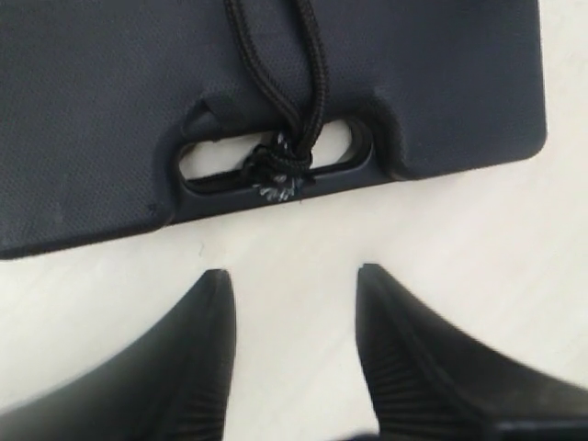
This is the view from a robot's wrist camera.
lateral/vertical alignment correction for the black case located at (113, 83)
Tell me briefly. Jog 77 mm to the left and 51 mm up.
How far ahead along the tool axis is the black case from the TCP? Tell me briefly. Around 95 mm forward.
